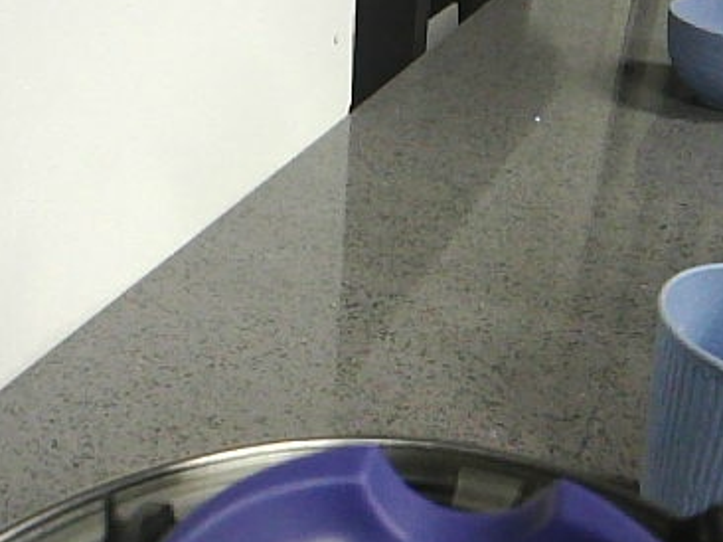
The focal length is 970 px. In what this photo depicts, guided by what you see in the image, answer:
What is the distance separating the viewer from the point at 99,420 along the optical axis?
0.41 meters

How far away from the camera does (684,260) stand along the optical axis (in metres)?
0.58

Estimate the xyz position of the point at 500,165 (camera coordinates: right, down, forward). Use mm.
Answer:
(99, -75, 684)

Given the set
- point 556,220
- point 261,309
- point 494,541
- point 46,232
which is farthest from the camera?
point 556,220

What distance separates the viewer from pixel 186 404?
16.91 inches

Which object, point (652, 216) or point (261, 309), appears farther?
point (652, 216)

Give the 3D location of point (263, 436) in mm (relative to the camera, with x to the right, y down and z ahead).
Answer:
(-42, 71, 416)

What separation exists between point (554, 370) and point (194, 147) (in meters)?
0.23

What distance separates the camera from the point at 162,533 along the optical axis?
0.10 m

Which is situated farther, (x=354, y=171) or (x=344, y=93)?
(x=344, y=93)

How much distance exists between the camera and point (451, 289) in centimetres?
53.2

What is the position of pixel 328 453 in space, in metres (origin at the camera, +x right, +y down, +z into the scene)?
(-0.003, 0.019, 0.100)

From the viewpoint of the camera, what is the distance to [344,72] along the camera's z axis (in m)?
0.73

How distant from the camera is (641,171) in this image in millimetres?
691

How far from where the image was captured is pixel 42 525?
0.18 metres

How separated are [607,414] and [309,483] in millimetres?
374

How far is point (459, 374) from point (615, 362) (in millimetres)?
83

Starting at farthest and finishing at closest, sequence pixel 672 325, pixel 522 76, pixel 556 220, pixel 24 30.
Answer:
pixel 522 76
pixel 556 220
pixel 24 30
pixel 672 325

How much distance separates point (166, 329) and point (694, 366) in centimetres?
26.0

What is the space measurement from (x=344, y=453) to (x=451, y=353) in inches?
15.18

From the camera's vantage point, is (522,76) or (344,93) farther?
(522,76)

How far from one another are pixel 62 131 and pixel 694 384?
28.5 centimetres

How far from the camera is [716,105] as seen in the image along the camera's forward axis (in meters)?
0.81
